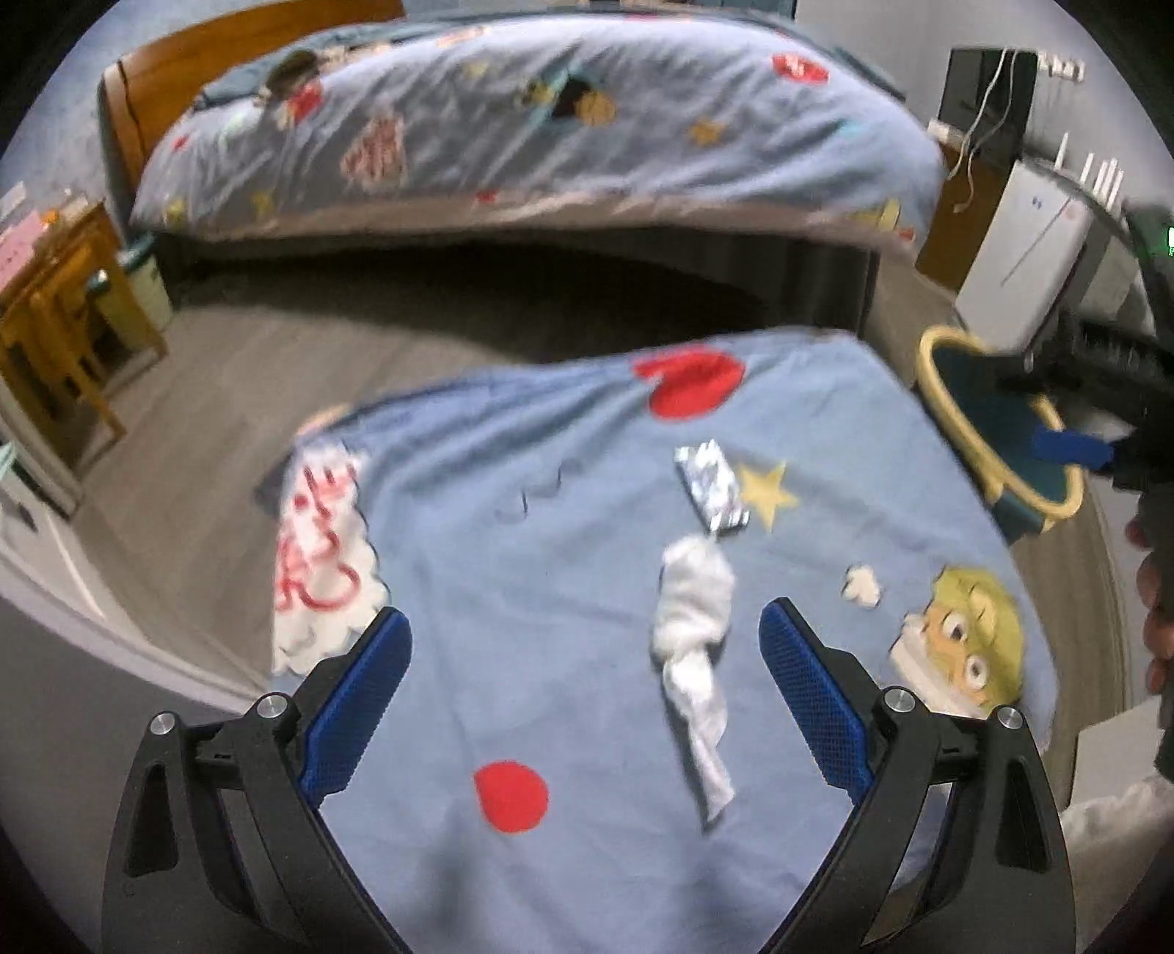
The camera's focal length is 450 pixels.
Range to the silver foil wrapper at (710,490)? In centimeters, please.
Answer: Roughly 27.2 cm from the viewpoint.
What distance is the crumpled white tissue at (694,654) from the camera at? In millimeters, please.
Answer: Estimated at 200 mm.
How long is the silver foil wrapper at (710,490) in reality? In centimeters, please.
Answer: Approximately 6.2 cm.
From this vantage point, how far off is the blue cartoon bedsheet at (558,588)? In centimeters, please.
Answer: It's roughly 23.7 cm from the lens.
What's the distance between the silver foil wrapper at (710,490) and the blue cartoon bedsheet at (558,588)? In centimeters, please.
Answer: Looks like 11.0 cm.
